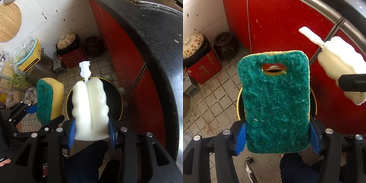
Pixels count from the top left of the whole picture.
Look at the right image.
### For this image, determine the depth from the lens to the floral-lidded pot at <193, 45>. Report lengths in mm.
About 511 mm.

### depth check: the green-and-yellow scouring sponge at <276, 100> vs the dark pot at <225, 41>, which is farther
The dark pot is more distant.

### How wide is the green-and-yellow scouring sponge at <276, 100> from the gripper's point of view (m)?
Best guess: 0.06 m.

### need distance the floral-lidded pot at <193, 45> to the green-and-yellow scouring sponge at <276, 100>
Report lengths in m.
Estimated: 0.75 m.

